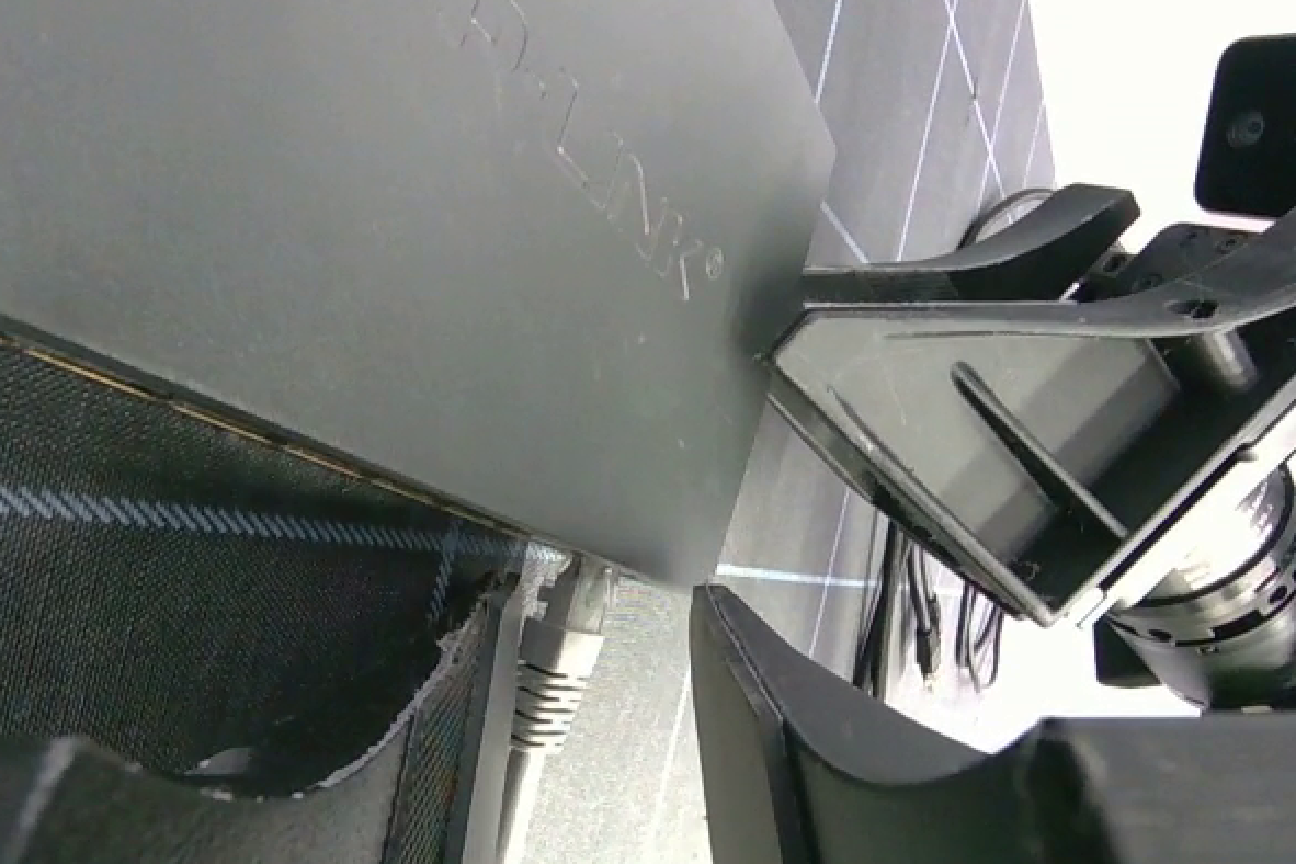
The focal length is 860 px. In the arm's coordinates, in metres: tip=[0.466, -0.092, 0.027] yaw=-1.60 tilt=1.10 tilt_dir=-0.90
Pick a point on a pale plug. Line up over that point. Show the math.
Pale plug: at (551, 676)
Where the gripper would land: (599, 599)
Error right in the picture ~ -0.012 m
Error up in the picture ~ -0.010 m
Picture right, in the arm's axes = (cos(yaw), sin(yaw)) = (cos(-1.60), sin(-1.60)) = (-0.029, -1.000)
Picture up, in the arm's axes = (-sin(yaw), cos(yaw)) = (1.000, -0.029)
Move = error right * picture right + error up * picture up = -0.012 * (-0.029, -1.000) + (-0.010) * (1.000, -0.029) = (-0.010, 0.012) m
New position = tip + move = (0.466, -0.092) + (-0.010, 0.012) = (0.456, -0.080) m
Length of the move = sqrt((-0.010)**2 + 0.012**2) = 0.016 m
Lined up before the move (within 0.02 m)? 0.016 < 0.02, so yes
